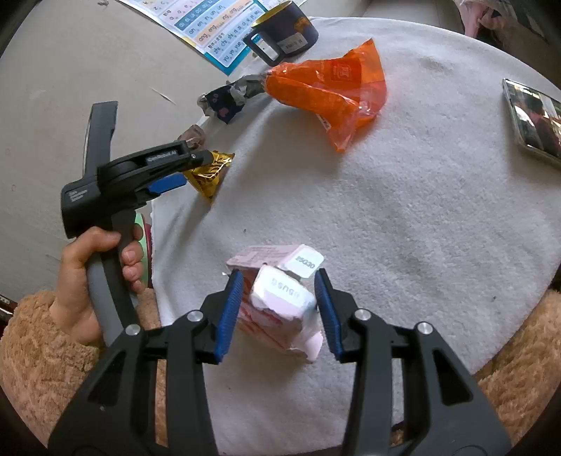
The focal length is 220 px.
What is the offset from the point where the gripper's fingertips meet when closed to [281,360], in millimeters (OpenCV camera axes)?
(1, 65, 3)

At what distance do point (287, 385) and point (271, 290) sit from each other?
0.290 ft

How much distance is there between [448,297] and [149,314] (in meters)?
0.297

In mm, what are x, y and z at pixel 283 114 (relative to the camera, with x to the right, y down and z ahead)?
(5, -121, 226)

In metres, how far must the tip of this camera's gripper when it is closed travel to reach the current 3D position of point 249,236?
0.074

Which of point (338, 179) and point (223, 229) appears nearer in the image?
point (338, 179)

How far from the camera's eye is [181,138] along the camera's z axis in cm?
34.4

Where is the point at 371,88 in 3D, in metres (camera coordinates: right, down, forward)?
(0.077, -0.111, 0.145)

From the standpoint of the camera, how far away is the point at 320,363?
11.6 centimetres

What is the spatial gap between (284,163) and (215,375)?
216mm

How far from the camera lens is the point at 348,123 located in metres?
0.148

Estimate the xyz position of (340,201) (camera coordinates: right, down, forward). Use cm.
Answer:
(4.4, -1.4, 15.0)

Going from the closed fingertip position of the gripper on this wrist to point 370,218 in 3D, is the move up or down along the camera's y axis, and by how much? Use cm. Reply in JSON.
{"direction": "up", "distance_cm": 3.8}

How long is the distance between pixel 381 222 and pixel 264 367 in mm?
136

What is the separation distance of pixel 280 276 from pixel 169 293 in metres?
0.216

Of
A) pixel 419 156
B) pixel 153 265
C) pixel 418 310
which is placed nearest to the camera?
pixel 418 310

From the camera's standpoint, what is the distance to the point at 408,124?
13.1 centimetres

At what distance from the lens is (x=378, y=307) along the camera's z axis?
0.360 ft

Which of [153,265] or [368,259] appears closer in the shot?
[368,259]

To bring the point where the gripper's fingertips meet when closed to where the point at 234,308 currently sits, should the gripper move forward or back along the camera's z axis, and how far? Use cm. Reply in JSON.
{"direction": "back", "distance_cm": 3.6}

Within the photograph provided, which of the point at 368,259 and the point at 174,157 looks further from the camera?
the point at 174,157

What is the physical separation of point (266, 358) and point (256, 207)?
0.435 feet

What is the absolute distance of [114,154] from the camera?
1.501 ft

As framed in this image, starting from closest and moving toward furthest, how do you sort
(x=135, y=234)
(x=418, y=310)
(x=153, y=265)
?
(x=418, y=310) → (x=135, y=234) → (x=153, y=265)

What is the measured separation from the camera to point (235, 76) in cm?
62.7

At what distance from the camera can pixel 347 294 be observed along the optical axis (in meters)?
0.092

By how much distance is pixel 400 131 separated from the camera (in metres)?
0.134
